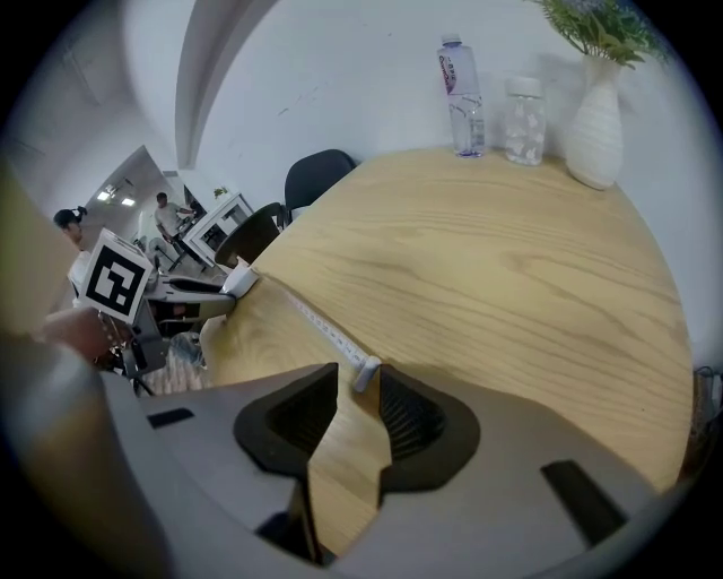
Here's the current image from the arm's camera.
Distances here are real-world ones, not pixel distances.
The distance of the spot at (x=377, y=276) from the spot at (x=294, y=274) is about 11.1 cm.
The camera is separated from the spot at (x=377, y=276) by 15.7 cm.
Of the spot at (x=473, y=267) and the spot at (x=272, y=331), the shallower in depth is the spot at (x=473, y=267).
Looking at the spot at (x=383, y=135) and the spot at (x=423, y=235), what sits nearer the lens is the spot at (x=423, y=235).
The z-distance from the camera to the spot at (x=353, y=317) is 14.0 cm.
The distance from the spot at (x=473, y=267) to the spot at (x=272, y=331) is 20.0 cm.
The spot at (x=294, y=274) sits 20.6 cm from the camera.
